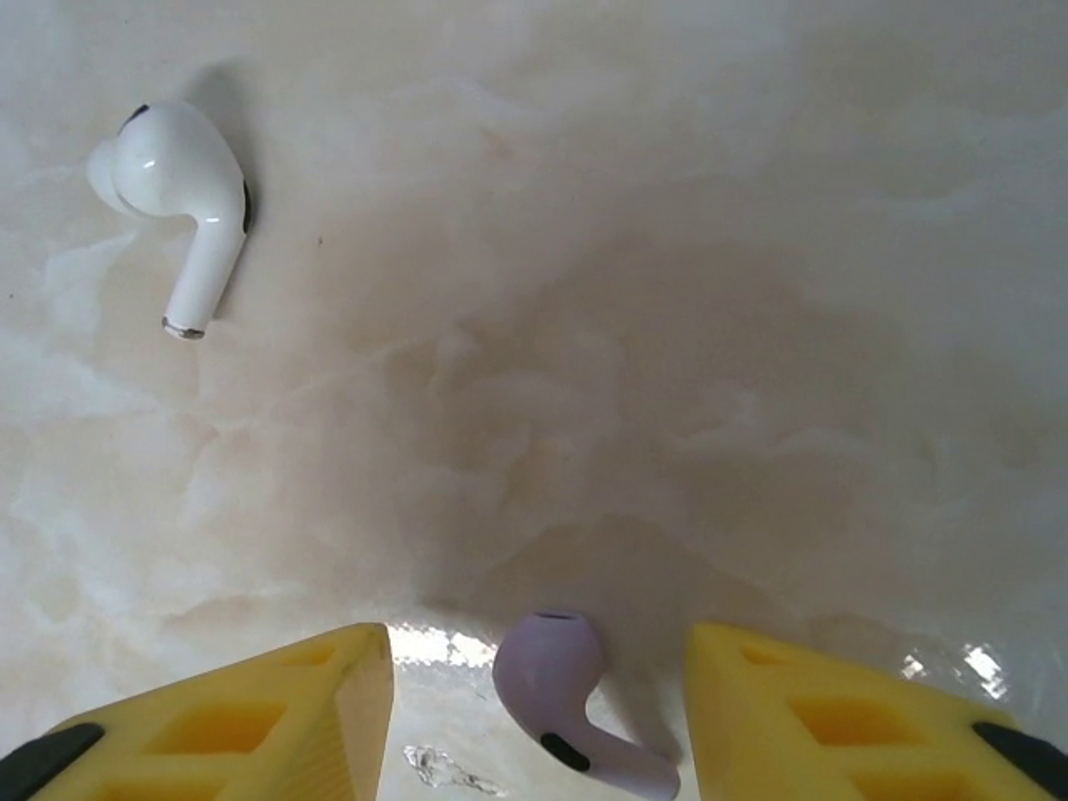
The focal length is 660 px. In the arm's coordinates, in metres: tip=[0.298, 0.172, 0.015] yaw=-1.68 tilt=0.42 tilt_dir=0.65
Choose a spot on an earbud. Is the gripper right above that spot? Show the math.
Earbud: at (551, 658)
Going straight down, the gripper lands at: (538, 655)
Error right in the picture: about 0.003 m
Error up in the picture: about 0.001 m
Picture right, in the arm's axes = (cos(yaw), sin(yaw)) = (cos(-1.68), sin(-1.68)) = (-0.109, -0.994)
Picture up, in the arm's axes = (-sin(yaw), cos(yaw)) = (0.994, -0.109)
Move = error right * picture right + error up * picture up = 0.003 * (-0.109, -0.994) + 0.001 * (0.994, -0.109) = (0.001, -0.003) m
New position = tip + move = (0.298, 0.172) + (0.001, -0.003) = (0.299, 0.169) m
Distance to move = sqrt(0.001^2 + (-0.003)^2) = 0.003 m
Lined up (within 0.02 m)? 0.003 < 0.02, so yes
